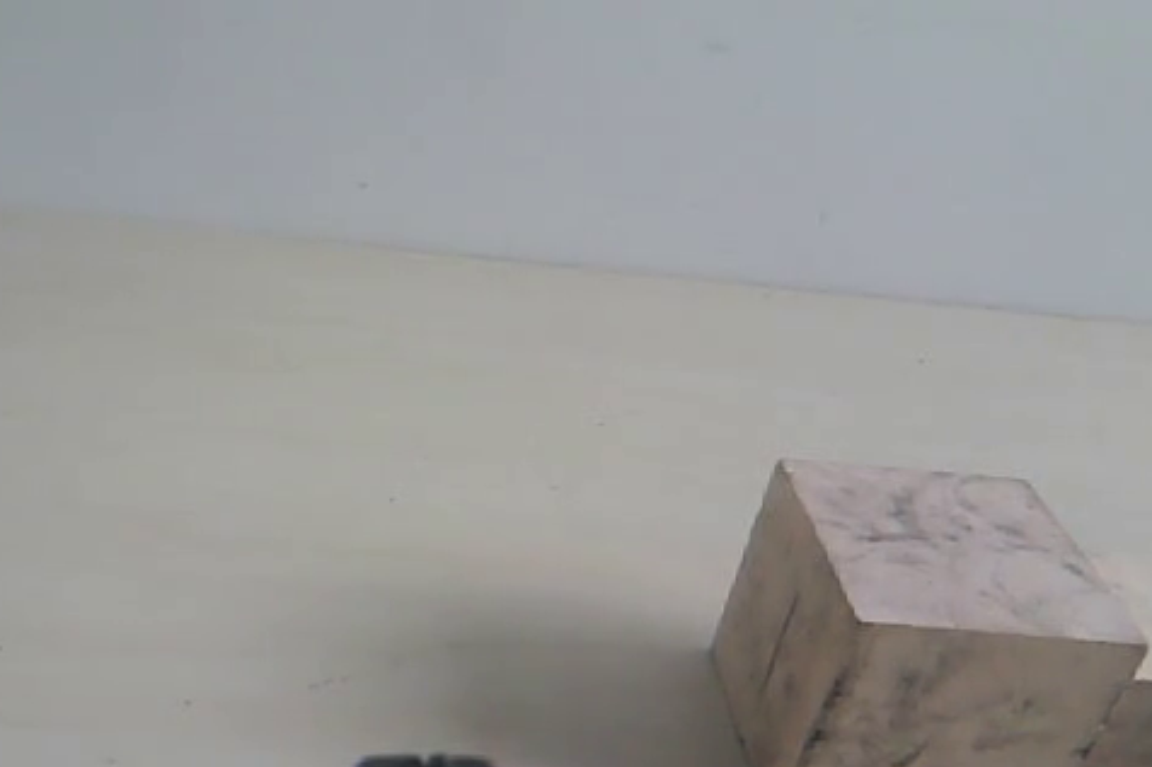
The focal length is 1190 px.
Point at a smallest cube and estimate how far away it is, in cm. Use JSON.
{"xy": [925, 654], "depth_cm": 30.0}
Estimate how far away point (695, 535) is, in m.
0.46
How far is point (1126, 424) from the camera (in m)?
0.57
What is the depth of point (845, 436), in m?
0.54
